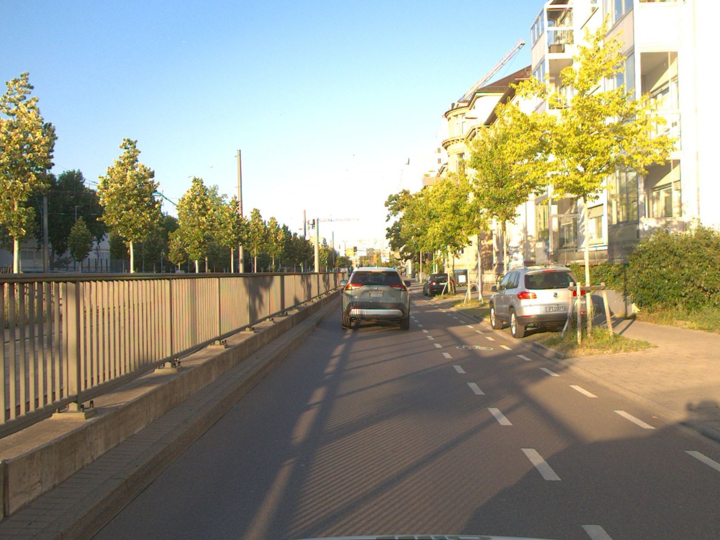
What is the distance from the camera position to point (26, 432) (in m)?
4.99

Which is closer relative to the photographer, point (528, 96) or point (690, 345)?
point (690, 345)

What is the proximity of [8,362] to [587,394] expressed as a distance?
726 cm

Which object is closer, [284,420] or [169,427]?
[169,427]

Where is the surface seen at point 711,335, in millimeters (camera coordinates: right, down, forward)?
(7160, 1285, 14486)

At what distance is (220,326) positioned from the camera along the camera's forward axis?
10.3 meters

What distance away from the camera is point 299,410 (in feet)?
26.8

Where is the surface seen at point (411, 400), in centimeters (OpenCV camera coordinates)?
(63, 151, 877)

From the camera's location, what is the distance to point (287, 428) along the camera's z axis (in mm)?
7205

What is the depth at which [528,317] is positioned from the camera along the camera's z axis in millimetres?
16983

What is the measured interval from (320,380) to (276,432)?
3361mm

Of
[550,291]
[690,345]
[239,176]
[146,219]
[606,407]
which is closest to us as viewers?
[606,407]

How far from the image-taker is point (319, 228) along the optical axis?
2881 centimetres

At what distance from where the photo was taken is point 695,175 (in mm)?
20156

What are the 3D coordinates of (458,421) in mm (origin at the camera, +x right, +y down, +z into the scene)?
(1033, 1508, 7552)

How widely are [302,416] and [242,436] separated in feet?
3.22

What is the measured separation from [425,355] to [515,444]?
6.99 metres

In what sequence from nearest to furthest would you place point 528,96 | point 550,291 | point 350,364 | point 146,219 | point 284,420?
point 284,420, point 350,364, point 528,96, point 550,291, point 146,219

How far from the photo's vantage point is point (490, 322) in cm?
2239

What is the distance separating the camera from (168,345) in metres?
7.78

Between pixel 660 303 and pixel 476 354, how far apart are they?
7.53 m

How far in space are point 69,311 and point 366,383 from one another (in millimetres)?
5479
